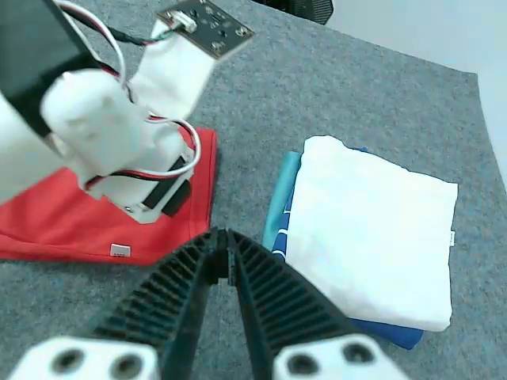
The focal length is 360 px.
Would a 0.2 m slot accommodate the white shirt seen at x=372, y=237 widthwise? Reply YES or NO.
Answer:
YES
Estimate depth: the blue shirt seen at x=389, y=332. Use meters. Leave out the unit.
Answer:
0.317
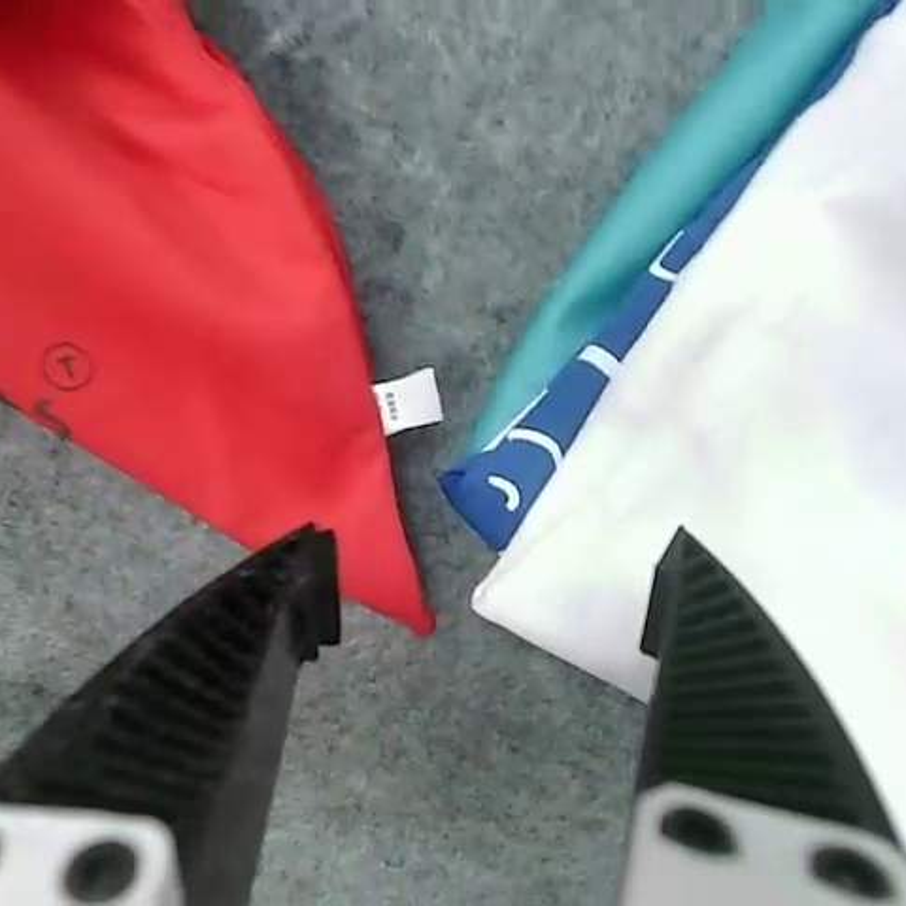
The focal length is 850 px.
Estimate depth: the blue shirt seen at x=557, y=425. Use meters. Leave out the unit.
Answer:
0.203
